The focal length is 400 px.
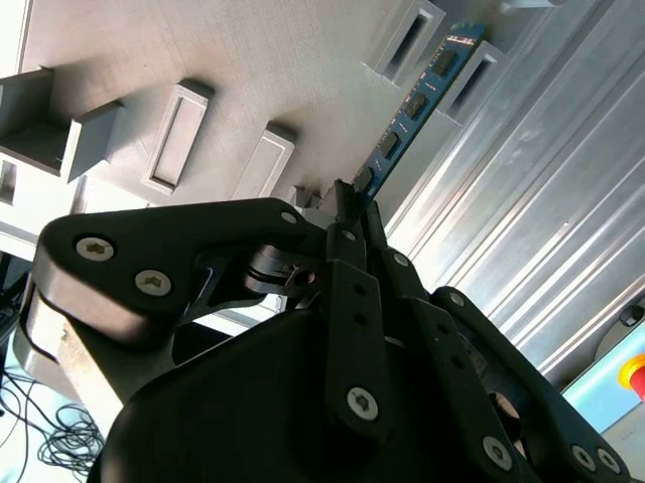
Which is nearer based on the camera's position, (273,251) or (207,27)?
(273,251)

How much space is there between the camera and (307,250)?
0.116 meters

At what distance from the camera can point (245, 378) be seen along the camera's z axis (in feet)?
0.227

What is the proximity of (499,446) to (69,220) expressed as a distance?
0.092 meters

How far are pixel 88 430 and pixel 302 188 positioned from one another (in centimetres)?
165.5

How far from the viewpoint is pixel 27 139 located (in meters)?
0.190

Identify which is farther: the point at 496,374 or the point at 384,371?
the point at 496,374

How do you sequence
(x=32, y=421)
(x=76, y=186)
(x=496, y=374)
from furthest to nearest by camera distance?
(x=32, y=421)
(x=76, y=186)
(x=496, y=374)

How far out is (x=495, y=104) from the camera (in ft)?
0.704

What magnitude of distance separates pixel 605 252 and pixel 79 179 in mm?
338

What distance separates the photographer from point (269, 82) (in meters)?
0.201

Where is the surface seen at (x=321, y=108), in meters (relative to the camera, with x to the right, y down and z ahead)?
(0.000, -0.068, 0.209)

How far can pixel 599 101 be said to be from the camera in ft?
0.708

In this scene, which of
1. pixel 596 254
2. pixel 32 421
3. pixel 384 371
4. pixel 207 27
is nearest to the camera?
pixel 384 371

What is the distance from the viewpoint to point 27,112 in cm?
18.9

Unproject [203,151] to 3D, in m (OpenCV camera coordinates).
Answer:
(-0.065, -0.048, 0.219)

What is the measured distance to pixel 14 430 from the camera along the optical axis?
4.651ft

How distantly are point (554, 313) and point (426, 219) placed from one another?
0.132 meters

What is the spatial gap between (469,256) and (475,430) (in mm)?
209

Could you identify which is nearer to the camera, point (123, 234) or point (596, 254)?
point (123, 234)

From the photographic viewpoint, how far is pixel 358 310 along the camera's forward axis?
0.089 m

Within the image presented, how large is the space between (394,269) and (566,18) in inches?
6.74

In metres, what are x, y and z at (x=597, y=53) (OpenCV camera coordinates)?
(0.142, -0.095, 0.203)
